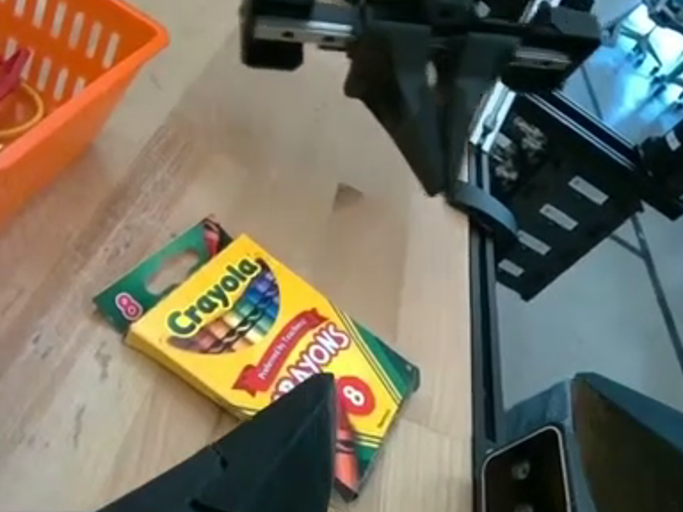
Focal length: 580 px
I want a half-size crop that excludes the part of the orange tray located at [32, 8]. Which half do I discard, right or left?
1: left
2: right
1: left
Should a centred tool travel towards or away from the right side of the frame to grab the orange tray located at [32, 8]?
1: away from
2: towards
1: away from
